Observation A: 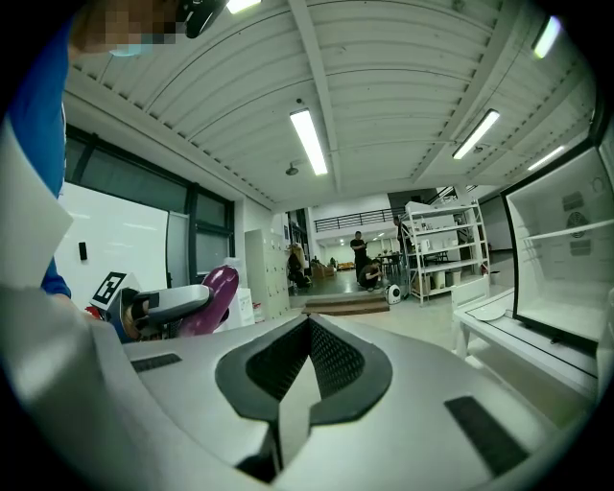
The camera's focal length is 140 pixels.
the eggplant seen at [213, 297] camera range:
0.15 m
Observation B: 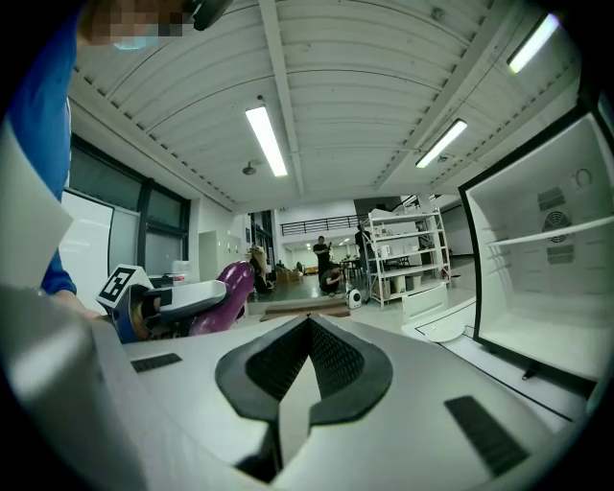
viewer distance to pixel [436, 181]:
3.00 m
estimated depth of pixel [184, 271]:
1.65 m
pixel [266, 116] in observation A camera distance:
1.40 m
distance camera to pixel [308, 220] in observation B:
4.45 m
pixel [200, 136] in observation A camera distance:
1.42 m
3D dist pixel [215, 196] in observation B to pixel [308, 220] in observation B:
2.65 m
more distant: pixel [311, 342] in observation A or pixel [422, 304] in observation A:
Pixel [422, 304] in observation A
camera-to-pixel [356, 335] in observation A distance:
0.08 m
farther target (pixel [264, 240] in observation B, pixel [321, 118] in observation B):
Pixel [264, 240] in observation B
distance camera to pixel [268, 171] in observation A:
2.51 m
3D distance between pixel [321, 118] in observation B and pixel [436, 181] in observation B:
3.61 m
